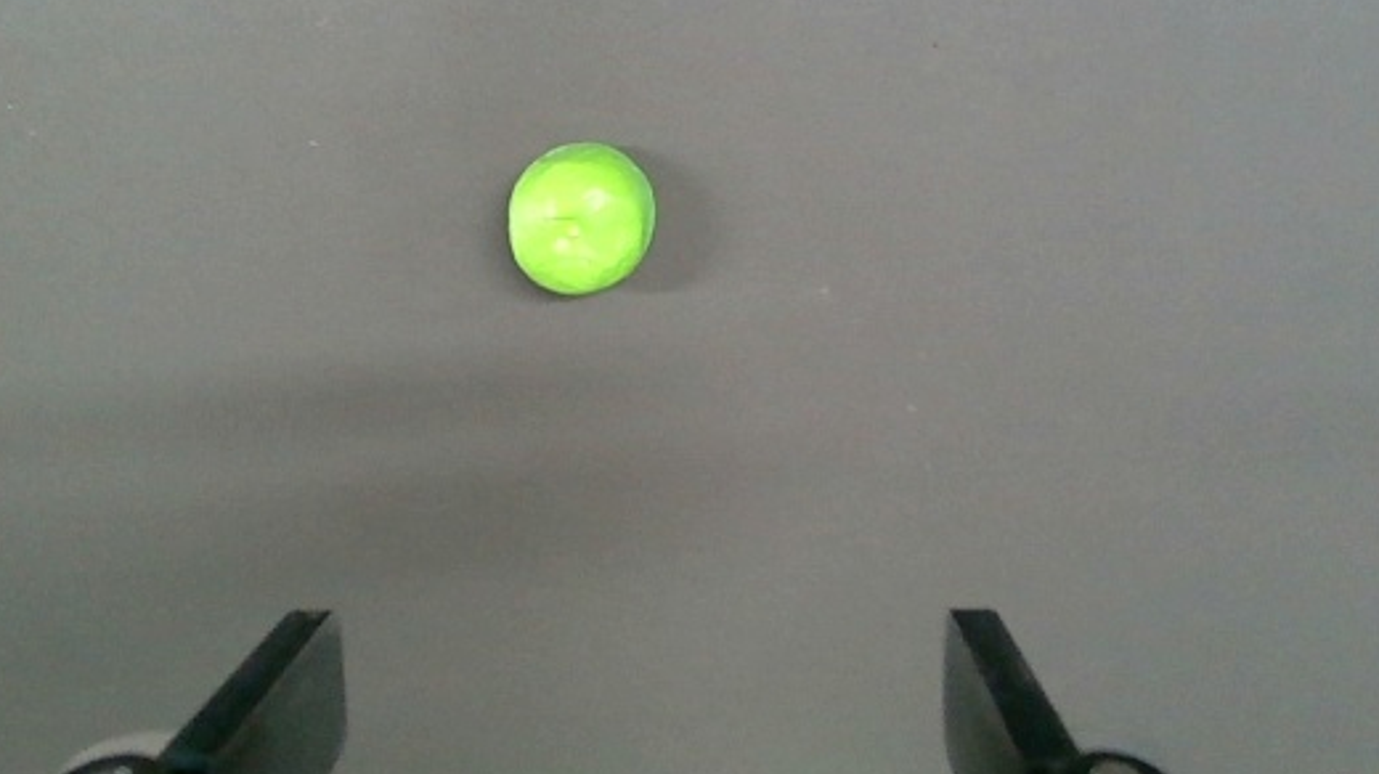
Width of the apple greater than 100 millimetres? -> No
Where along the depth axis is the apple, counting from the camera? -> Roughly 500 millimetres
